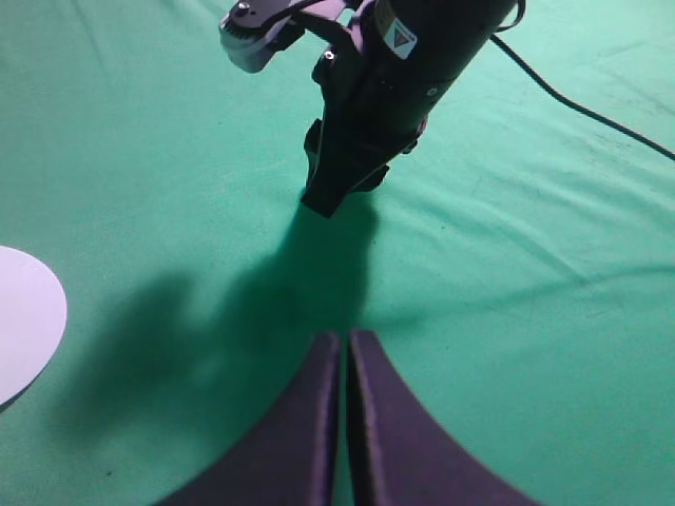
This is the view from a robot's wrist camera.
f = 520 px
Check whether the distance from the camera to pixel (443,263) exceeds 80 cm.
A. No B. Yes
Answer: A.
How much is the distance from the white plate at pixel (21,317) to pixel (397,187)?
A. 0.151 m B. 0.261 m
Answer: B.
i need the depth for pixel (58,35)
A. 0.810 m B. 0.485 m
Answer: B.
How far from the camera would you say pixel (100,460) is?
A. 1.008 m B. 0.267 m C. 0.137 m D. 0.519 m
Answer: B.
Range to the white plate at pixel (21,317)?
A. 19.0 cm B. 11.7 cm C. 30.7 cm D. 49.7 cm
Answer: C.
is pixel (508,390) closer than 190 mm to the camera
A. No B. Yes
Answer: A.
